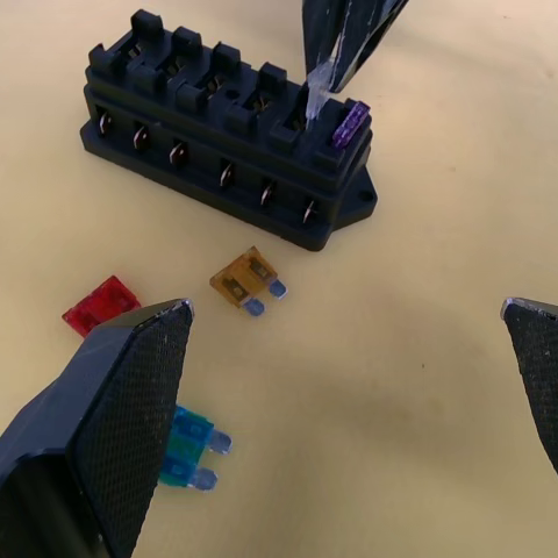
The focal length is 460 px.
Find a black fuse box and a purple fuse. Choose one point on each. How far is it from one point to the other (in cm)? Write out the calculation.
Black fuse box: at (184, 115), depth ≈ 15.3 cm
Purple fuse: at (344, 134), depth ≈ 14.6 cm
Gap across the image ≈ 5.4 cm
Depth gap = 15.3 - 14.6 = 0.7 cm
Distance = √(gap across the image² + depth gap²) = √(5.4² + 0.7²) = 5.4 cm
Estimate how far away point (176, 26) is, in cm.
20.6
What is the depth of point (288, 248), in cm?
16.6
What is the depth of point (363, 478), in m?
0.126
